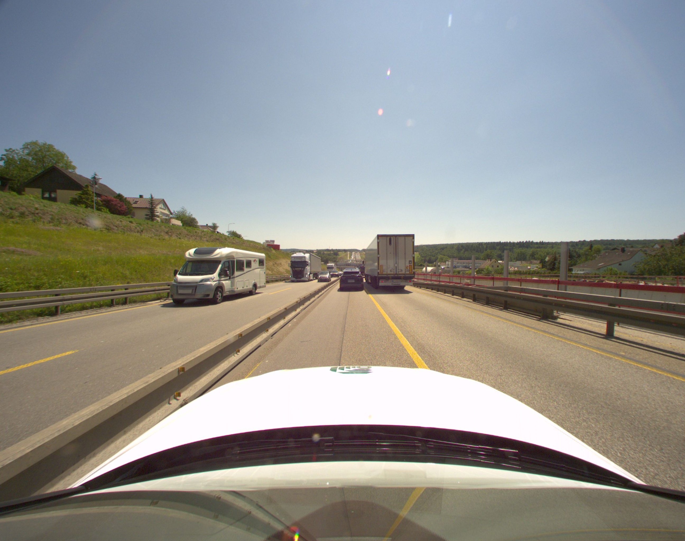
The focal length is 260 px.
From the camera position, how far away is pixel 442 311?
9.10 meters

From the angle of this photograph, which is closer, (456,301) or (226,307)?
(226,307)

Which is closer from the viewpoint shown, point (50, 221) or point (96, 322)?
point (96, 322)

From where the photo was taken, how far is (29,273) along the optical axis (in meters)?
11.8

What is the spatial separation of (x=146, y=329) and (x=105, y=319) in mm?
2827

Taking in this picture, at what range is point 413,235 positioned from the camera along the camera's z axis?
1754 centimetres

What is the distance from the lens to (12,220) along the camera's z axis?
1031 inches

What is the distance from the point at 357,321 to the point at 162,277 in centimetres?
1871

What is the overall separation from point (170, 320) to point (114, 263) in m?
13.4

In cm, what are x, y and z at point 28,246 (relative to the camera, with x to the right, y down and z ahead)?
(-2397, -166, 1925)

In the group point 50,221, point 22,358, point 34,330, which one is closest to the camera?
point 22,358

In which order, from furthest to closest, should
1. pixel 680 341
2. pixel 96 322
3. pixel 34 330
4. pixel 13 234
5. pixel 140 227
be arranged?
1. pixel 140 227
2. pixel 13 234
3. pixel 96 322
4. pixel 34 330
5. pixel 680 341

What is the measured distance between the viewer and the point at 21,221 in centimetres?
2675

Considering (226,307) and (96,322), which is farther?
(226,307)

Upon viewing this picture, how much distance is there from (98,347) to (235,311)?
180 inches

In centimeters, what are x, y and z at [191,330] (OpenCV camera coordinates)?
(-399, 155, 657)

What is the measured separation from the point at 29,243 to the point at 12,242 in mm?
980

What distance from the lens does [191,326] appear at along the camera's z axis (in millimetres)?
6998

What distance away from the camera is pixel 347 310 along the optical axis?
31.5 ft

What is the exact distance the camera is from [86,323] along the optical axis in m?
7.58

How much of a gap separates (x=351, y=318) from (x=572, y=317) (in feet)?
22.5

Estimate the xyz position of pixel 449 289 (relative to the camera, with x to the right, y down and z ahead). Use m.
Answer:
(6.54, 1.30, 16.40)

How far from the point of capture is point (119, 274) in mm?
16215
